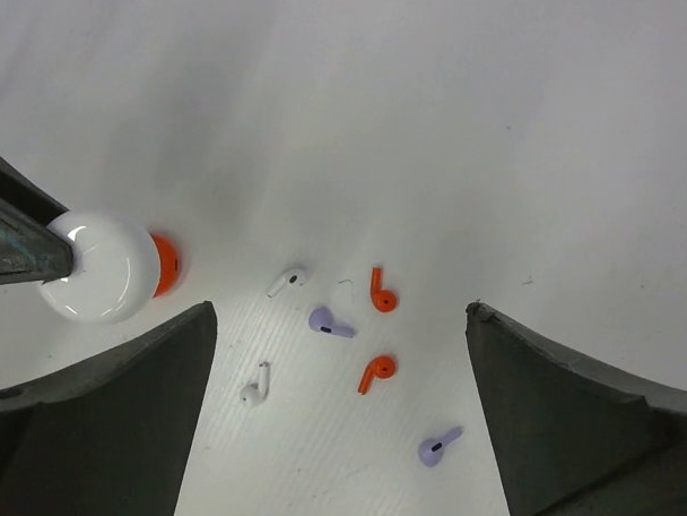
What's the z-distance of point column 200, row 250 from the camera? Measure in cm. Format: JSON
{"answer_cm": 33.5}
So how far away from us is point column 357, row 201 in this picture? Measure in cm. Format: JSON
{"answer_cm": 31.9}
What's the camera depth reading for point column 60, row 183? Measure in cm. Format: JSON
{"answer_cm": 36.0}
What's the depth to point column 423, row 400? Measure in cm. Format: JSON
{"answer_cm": 29.9}
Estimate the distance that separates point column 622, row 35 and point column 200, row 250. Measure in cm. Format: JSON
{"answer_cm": 33.5}
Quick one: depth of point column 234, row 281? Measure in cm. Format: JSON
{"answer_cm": 32.9}
